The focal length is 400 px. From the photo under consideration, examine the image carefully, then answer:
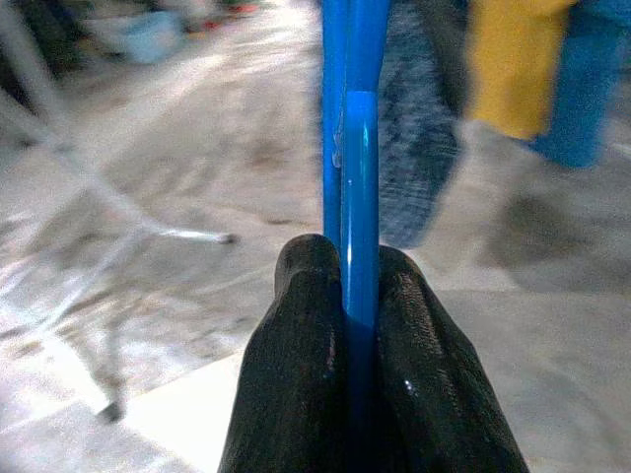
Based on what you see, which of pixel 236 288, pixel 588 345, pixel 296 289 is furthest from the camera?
pixel 236 288

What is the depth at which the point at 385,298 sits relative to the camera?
69mm

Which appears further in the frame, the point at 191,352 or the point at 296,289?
the point at 191,352

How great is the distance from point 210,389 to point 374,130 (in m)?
0.848

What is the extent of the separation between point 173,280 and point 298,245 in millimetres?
1028

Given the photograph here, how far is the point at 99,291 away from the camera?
3.521ft

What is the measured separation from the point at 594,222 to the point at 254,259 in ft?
2.590

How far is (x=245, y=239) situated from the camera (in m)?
1.065

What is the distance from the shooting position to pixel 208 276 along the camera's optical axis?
1012 millimetres

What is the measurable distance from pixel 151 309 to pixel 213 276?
171 millimetres

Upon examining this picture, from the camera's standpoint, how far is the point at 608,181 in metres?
0.946

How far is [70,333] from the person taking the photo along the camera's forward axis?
100.0 cm

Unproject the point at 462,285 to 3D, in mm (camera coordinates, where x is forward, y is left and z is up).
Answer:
(856, -307, -108)

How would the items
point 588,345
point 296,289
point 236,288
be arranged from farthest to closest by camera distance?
point 236,288 > point 588,345 > point 296,289

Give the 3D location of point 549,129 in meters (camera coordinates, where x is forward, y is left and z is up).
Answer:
(0.988, -0.570, 0.261)

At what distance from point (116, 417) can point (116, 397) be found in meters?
0.045

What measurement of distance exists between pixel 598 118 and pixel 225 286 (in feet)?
3.082

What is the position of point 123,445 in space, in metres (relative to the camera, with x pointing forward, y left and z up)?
(0.783, 0.383, -0.415)

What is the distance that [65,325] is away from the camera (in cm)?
101.9

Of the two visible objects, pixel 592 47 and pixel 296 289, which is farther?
pixel 592 47

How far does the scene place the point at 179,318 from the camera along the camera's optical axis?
37.35 inches

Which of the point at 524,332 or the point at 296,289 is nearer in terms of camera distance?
the point at 296,289

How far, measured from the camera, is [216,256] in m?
1.049
